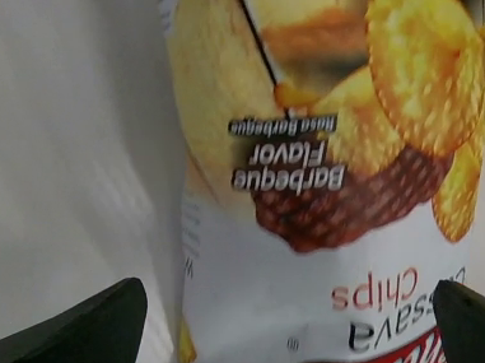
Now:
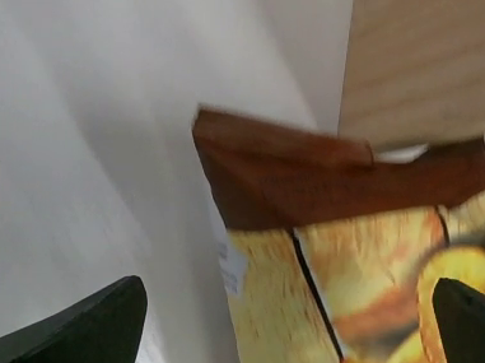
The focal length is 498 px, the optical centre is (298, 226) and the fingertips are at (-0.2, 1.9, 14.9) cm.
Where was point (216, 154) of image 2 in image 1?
out of view
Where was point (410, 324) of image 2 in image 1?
[357, 56]
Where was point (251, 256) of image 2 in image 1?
out of view
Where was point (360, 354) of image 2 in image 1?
[297, 82]
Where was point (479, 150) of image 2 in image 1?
out of view
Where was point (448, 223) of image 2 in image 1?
out of view
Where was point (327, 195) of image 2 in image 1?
out of view
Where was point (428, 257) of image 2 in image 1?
out of view
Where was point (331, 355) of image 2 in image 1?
[263, 80]
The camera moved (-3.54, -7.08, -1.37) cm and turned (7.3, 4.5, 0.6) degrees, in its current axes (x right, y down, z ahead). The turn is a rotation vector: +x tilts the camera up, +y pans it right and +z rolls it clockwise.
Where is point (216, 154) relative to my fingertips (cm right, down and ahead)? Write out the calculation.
Same point in image 1: out of view, so can't triangulate
Estimated depth ≈ 16.1 cm
Right of the camera = (x − centre x) × depth ÷ focal length = (216 − 298) × 16.1 ÷ 498 = -2.7 cm
Down from the camera = (y − centre y) × depth ÷ focal length = (154 − 226) × 16.1 ÷ 498 = -2.3 cm
From the fingertips = (right, down, depth) − fingertips = (-2.7, -2.3, 16.1) − (-0.2, 1.9, 14.9) = (-2.5, -4.2, 1.2) cm
Between the fingers? no
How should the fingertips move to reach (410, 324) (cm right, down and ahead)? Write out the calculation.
Same point in image 1: (357, 56)
Lens distortion: small
With the camera's turn undone = (357, 56) rotated by (-7.3, -4.5, -0.6) degrees = (315, 125)
Shift in y = 125 − 324 = -199 px
Pixels from centre = 125 − 226 = -101 px
Depth = (focal length × move down − pixels from centre × move ahead) ÷ shift = (498 × (-7.08) − (-101) × (-1.37)) ÷ (-199) = (-3525.84 − 138.37) ÷ (-199) = -3664.21 ÷ (-199) = 18.4 cm
Right of the camera = (x − centre x) × depth ÷ focal length = (410 − 298) × 18.4 ÷ 498 = 4.1 cm
Down from the camera = (y − centre y) × depth ÷ focal length = (324 − 226) × 18.4 ÷ 498 = 3.6 cm
From the fingertips = (right, down, depth) − fingertips = (4.1, 3.6, 18.4) − (-0.2, 1.9, 14.9) = (4.3, 1.7, 3.5) cm
Between the fingers? no
